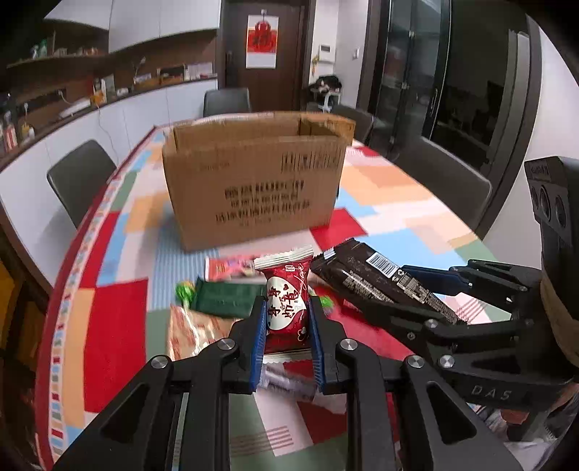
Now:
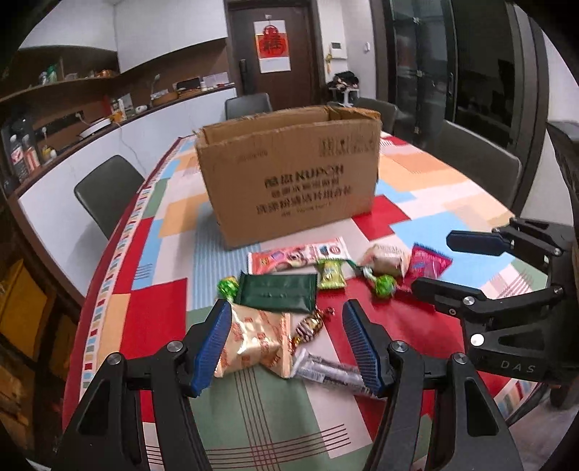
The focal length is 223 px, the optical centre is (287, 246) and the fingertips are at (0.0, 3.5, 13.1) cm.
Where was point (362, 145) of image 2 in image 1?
[325, 162]
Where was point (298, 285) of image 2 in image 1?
[250, 294]
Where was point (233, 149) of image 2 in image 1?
[196, 158]
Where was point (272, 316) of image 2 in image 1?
[223, 323]
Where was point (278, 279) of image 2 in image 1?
[231, 288]
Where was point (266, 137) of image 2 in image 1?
[229, 150]
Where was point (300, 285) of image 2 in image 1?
[252, 295]
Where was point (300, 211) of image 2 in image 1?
[258, 221]
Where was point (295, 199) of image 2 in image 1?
[254, 209]
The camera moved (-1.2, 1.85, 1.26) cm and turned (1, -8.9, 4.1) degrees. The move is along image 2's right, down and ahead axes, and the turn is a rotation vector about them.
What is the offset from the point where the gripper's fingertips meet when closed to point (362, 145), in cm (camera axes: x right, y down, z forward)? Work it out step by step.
Match in image 1: (325, 162)
Lens distortion: too large to triangulate
Estimated depth ≈ 25.0 cm
Right of the camera ≈ 9.5 cm
Down from the camera ≈ -12.8 cm
Offset = (right, down, depth) - fingertips = (9.5, -12.8, 25.0) - (0.0, 3.5, 13.1) = (9.5, -16.3, 11.9) cm
Between the fingers? no
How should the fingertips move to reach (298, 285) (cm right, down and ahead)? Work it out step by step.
Match in image 1: (250, 294)
Lens distortion: small
Corrected for the turn = (250, 294) rotated by (-1, 8.9, -4.1) degrees = (288, 299)
Disparity in y = 299 - 285 = 14 px
Pixels from centre = 299 - 246 = 53 px
Depth = (focal length · move down - pixels from centre · move ahead) / disparity = (223 · 1.85 - 53 · 1.26) / 14 = (412.55 - 66.78) / 14 = 345.77 / 14 = 24.7 cm
Right of the camera = (x - centre x) · depth / focal length = (298 - 287) · 24.7 / 223 = 1.2 cm
Down from the camera = (y - centre y) · depth / focal length = (285 - 246) · 24.7 / 223 = 4.3 cm
Offset = (right, down, depth) - fingertips = (1.2, 4.3, 24.7) - (0.0, 3.5, 13.1) = (1.2, 0.8, 11.6) cm
Between the fingers? no
